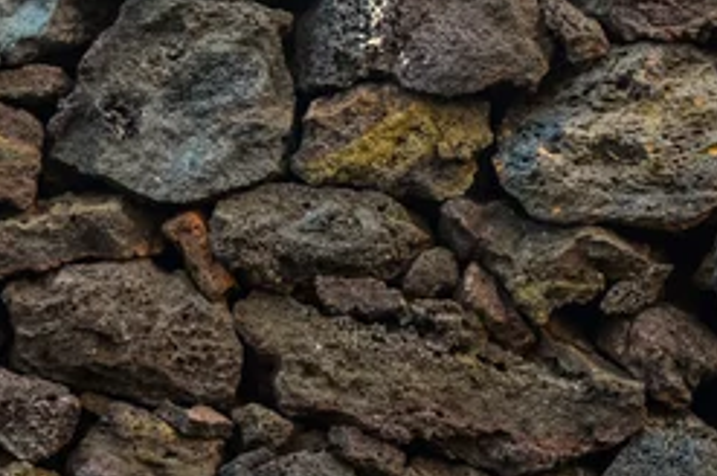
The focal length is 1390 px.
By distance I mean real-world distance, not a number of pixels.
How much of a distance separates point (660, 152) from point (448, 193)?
0.53 m

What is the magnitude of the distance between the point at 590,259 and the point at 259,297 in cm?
82

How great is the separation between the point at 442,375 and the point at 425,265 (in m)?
0.27

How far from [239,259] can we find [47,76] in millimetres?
659

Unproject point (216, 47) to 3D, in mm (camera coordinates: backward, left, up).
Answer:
(-3422, 353, 471)

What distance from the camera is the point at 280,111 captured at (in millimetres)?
3450

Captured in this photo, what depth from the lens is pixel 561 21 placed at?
3456 millimetres

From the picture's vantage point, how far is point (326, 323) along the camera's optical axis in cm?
345

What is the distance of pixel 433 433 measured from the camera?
3.43 metres

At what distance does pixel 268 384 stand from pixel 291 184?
0.50 m

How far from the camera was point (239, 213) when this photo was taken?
11.3 ft

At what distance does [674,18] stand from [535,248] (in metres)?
0.67

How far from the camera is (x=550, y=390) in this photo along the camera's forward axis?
3443mm

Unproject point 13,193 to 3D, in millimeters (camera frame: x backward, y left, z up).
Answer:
(-3416, 854, 111)

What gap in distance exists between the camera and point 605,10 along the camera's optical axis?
3.50m

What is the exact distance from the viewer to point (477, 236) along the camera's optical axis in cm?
348

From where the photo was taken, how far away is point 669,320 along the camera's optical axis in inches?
138

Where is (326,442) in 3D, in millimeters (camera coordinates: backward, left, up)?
(-3434, 79, -495)
